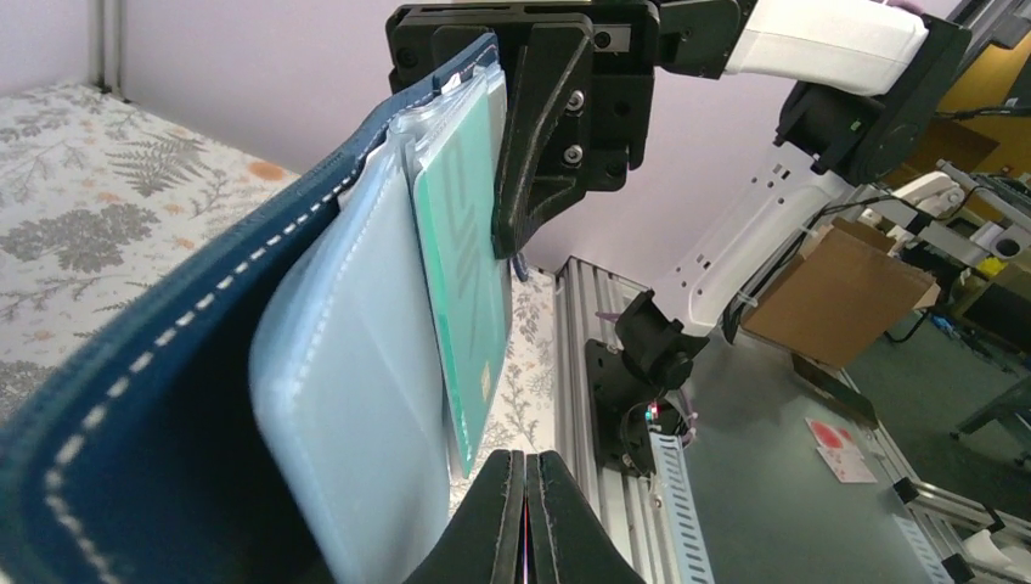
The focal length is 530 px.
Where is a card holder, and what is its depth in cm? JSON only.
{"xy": [145, 493], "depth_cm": 4.1}
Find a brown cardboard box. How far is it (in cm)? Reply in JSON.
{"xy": [843, 292], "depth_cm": 88.8}
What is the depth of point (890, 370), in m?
3.197
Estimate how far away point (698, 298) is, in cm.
51.2
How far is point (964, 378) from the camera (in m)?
3.640
